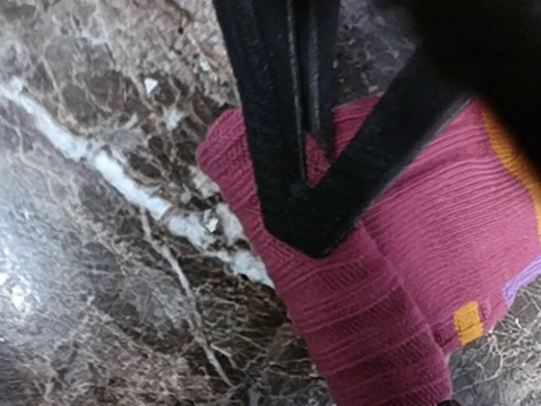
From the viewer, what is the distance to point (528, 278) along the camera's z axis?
0.142 m

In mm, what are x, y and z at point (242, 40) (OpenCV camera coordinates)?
(-6, -31, 83)

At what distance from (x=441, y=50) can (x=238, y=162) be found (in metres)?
0.057

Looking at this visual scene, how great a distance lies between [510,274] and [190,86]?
114 millimetres

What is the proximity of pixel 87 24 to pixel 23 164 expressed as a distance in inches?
1.67

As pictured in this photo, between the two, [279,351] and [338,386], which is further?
[279,351]

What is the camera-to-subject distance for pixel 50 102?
111 mm

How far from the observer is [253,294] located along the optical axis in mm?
123

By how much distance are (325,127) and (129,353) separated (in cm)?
7.7

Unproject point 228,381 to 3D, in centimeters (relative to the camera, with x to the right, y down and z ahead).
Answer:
(-1.2, 5.0, 11.9)

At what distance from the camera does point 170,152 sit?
0.392 feet

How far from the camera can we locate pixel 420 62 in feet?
0.216

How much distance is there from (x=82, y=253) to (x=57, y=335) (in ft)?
0.075

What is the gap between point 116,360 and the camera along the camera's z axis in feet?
0.366

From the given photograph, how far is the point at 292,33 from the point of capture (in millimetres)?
85

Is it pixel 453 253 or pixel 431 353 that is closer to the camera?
pixel 431 353

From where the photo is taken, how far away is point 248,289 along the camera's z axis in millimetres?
123

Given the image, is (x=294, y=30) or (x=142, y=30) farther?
(x=142, y=30)

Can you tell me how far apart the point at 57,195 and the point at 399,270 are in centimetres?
9.6

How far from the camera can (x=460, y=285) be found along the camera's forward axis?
127 mm

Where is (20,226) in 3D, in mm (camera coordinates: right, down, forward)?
(-66, 5, 107)
